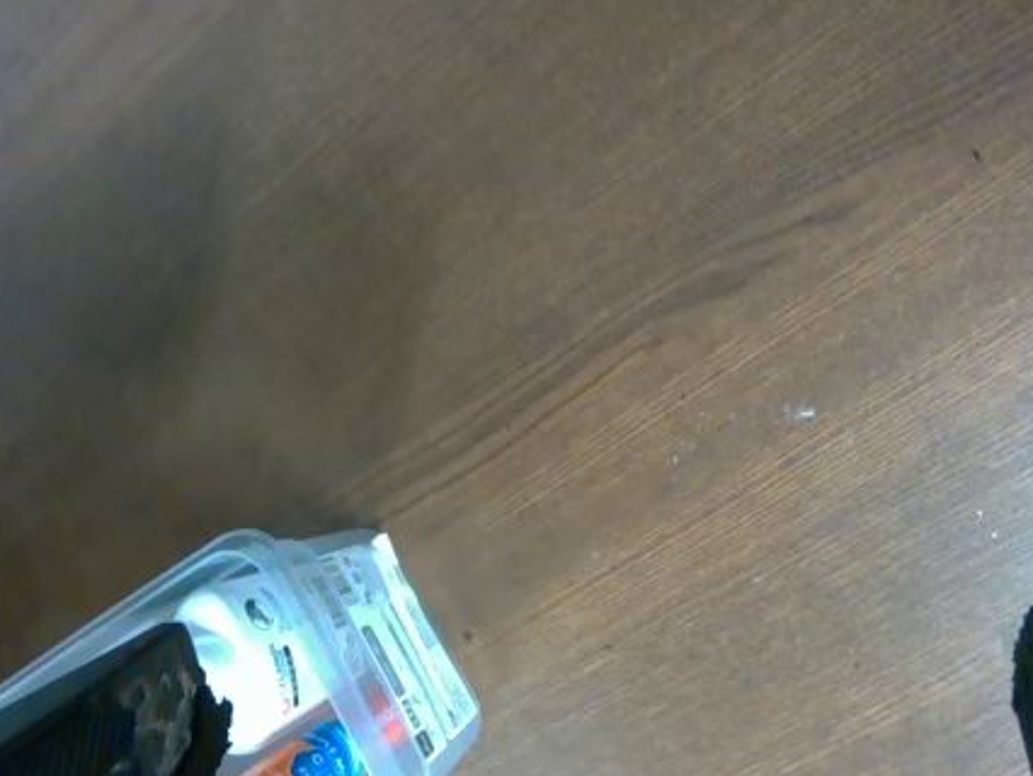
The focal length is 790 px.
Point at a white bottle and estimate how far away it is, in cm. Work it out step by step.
Position in the image: (253, 658)
Opposite edges: (221, 585), (281, 728)
Apparent size = √((281 - 221)² + (728 - 585)²) = 155 px
Actual size ≈ 5.7 cm
Distance from the camera = focal length × actual size / apparent size = 790 × 5.7 / 155 = 29.1 cm
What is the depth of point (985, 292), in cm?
31.4
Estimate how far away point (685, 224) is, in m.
0.346
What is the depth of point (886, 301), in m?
0.324
